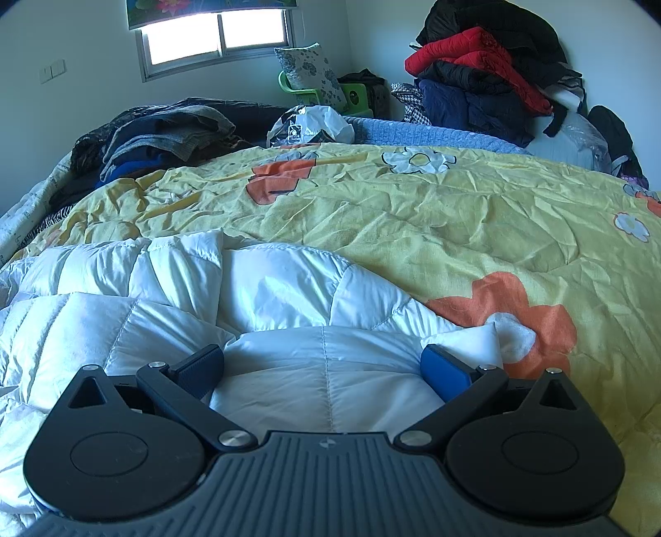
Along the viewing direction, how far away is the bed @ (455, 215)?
252 millimetres
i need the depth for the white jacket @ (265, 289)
171 millimetres
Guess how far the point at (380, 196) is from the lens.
296 millimetres
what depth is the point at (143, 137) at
458 millimetres
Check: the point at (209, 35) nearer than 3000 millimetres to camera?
yes
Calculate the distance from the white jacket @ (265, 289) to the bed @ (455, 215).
180 millimetres
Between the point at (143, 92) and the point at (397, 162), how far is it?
1855 millimetres
